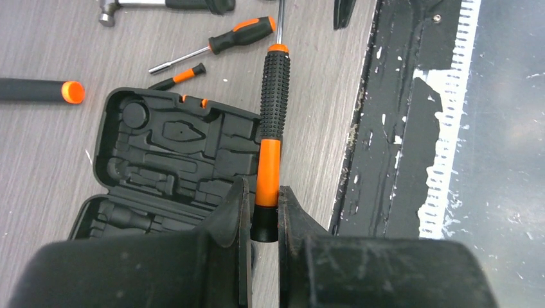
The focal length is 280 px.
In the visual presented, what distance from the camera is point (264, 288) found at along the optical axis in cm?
37.6

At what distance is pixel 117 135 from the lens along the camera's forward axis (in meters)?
0.400

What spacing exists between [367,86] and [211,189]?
257 millimetres

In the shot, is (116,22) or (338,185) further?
(116,22)

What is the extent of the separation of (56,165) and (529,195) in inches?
26.21

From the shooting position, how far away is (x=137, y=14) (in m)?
0.437

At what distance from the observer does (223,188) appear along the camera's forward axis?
14.31 inches

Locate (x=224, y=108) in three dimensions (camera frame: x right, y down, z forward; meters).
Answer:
(-0.060, -0.058, 0.347)

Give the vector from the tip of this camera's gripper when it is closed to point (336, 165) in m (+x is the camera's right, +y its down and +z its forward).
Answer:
(0.091, -0.003, 0.233)

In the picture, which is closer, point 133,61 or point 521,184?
point 521,184

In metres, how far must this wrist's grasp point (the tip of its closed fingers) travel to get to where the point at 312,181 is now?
0.242

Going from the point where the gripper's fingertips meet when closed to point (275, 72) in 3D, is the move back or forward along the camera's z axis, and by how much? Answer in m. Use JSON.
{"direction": "back", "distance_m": 0.019}

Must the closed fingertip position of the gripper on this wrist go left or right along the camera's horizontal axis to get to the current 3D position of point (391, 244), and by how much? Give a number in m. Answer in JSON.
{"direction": "right", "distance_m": 0.018}

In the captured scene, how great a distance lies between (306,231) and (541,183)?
42.6cm

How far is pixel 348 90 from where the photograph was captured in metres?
0.390

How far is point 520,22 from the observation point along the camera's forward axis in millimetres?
372

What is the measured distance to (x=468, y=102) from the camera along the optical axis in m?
0.368

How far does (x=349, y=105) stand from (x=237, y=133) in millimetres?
161

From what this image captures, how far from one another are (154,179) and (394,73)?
362 mm

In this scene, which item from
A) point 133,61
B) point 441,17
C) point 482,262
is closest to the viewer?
point 482,262

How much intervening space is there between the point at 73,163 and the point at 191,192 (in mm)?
201

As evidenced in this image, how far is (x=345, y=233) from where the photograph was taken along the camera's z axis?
37.0 cm

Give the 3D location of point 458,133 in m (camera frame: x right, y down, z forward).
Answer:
(0.247, -0.028, 0.365)

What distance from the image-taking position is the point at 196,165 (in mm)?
385

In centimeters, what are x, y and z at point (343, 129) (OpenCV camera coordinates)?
(9.9, -3.4, 38.5)

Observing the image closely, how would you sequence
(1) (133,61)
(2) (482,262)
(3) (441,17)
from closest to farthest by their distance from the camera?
(2) (482,262) < (3) (441,17) < (1) (133,61)
